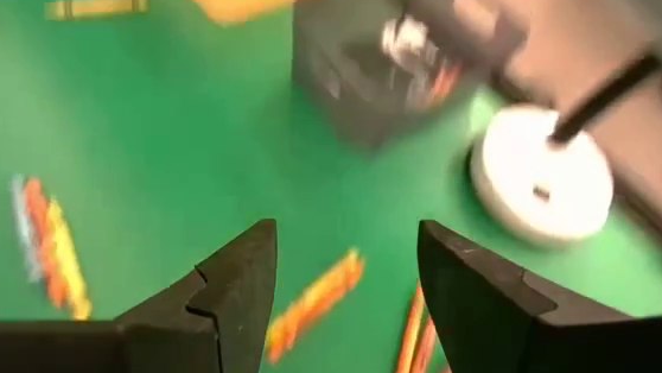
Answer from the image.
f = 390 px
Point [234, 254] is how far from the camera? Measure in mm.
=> 81 millimetres
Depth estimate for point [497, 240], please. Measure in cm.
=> 33.8 centimetres
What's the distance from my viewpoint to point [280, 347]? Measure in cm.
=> 26.1 centimetres
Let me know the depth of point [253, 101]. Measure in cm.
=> 35.5 centimetres
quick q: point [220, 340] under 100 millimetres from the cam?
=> yes
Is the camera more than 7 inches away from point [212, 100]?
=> yes
